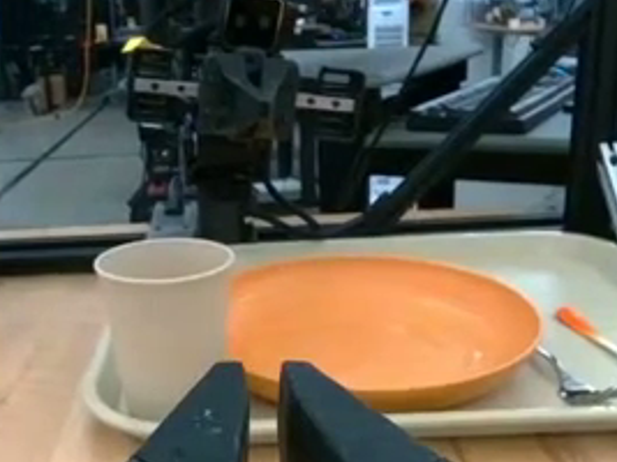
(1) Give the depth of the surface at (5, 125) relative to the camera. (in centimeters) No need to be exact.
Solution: 522 centimeters.
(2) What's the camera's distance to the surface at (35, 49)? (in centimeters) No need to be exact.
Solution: 506 centimeters.
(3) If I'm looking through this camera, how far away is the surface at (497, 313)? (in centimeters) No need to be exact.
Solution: 57 centimeters.
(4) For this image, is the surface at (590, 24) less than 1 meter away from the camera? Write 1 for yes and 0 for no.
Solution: 1
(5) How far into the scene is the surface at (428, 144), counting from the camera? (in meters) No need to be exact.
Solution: 1.02 meters.
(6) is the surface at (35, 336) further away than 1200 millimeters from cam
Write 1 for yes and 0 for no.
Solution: 0
